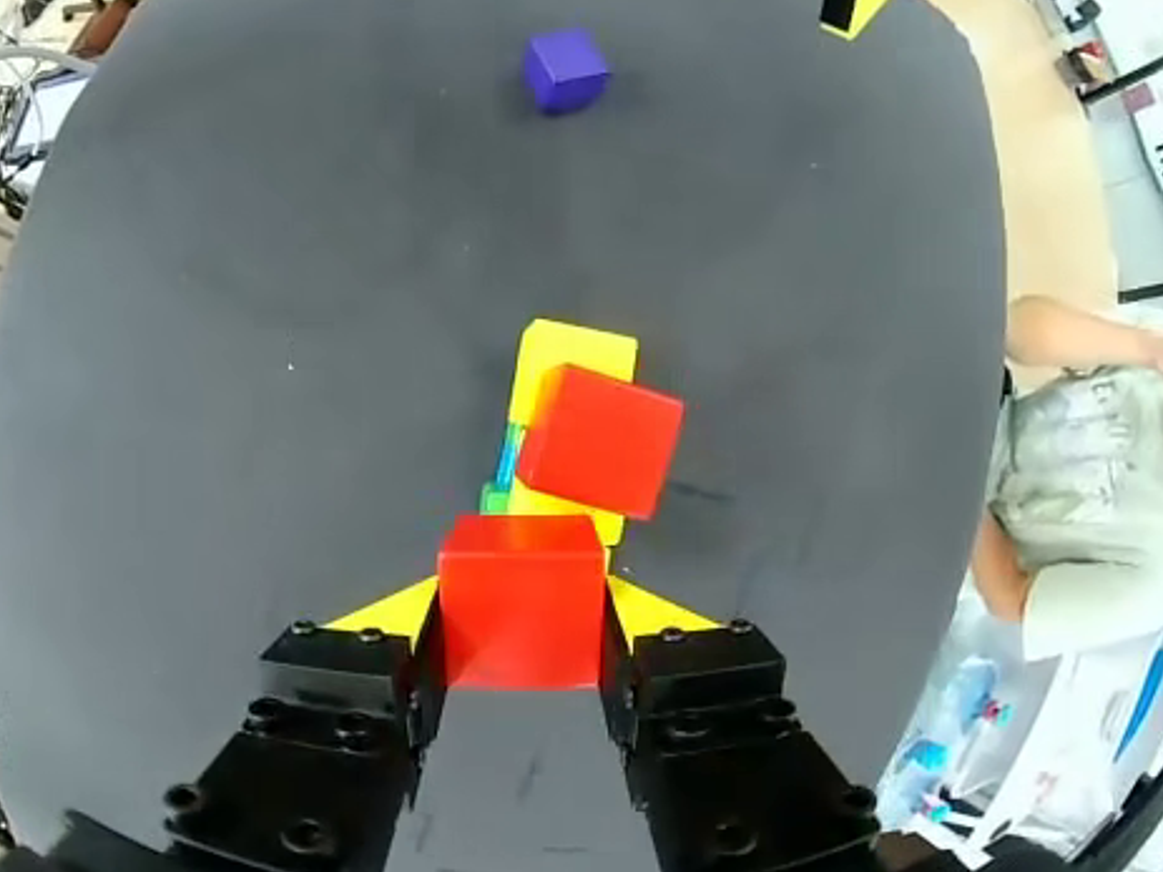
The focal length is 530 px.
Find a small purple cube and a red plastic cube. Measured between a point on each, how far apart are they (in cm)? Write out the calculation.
Small purple cube: at (566, 71), depth ~ 21.7 cm
Red plastic cube: at (601, 441), depth ~ 11.6 cm
Difference across the image ~ 16.1 cm
Depth difference = 21.7 - 11.6 = 10.1 cm
Total distance = sqrt(difference across the image**2 + depth difference**2) = sqrt(16.1**2 + 10.1**2) = 19.0 cm
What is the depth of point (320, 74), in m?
0.222
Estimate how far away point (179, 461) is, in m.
0.205
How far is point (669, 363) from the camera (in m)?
0.244
